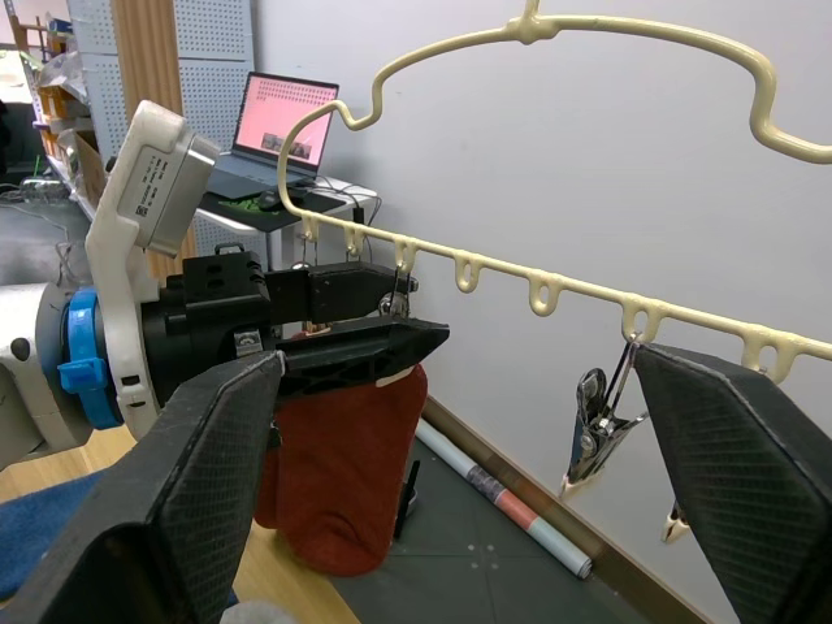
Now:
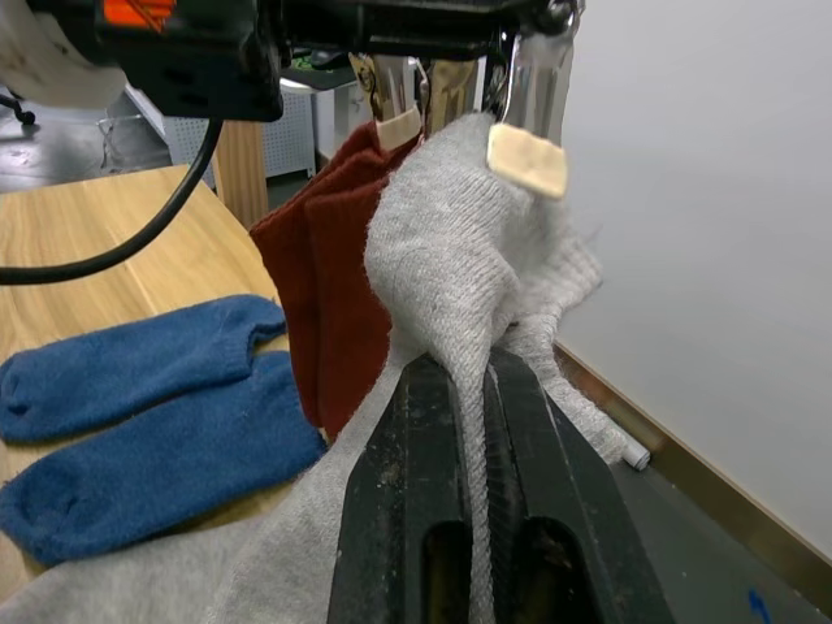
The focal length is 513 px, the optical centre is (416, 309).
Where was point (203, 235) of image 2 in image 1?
hidden
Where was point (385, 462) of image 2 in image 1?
on the gripper
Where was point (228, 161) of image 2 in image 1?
hidden
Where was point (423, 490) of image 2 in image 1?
on the gripper
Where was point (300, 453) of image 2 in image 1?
hidden
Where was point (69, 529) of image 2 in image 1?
out of view
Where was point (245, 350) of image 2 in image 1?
hidden
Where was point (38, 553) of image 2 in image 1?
out of view
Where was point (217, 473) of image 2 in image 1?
out of view
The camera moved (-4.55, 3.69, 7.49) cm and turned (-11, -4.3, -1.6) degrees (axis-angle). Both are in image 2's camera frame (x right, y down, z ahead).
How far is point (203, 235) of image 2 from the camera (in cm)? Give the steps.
Match in image 1: hidden, so can't triangulate
Depth by eye: about 43.9 cm
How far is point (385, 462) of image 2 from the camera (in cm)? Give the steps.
Match in image 1: it moves with the camera, so can't triangulate
Depth by eye: about 6.8 cm
